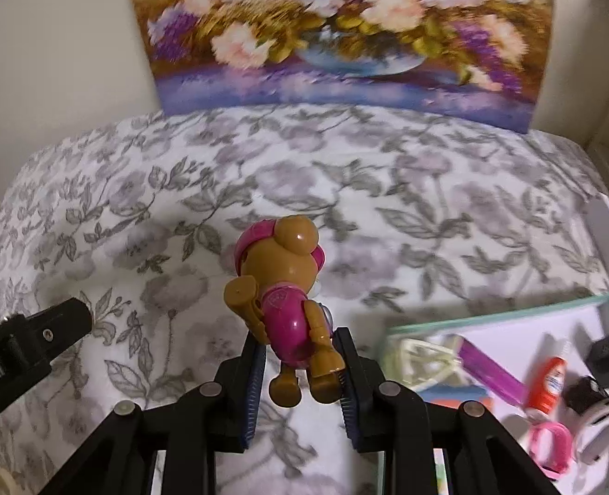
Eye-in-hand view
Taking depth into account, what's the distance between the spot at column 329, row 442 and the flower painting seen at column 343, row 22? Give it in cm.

43.2 cm.

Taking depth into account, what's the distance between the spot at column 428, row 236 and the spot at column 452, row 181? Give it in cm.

8.5 cm.

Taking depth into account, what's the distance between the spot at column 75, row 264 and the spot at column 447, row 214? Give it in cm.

40.3 cm.

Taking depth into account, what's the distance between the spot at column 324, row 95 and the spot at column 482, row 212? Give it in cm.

25.4 cm.

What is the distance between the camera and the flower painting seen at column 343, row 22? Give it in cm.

27.2 cm.

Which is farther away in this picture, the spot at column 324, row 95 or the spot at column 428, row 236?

The spot at column 324, row 95.

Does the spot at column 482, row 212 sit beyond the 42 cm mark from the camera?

No.

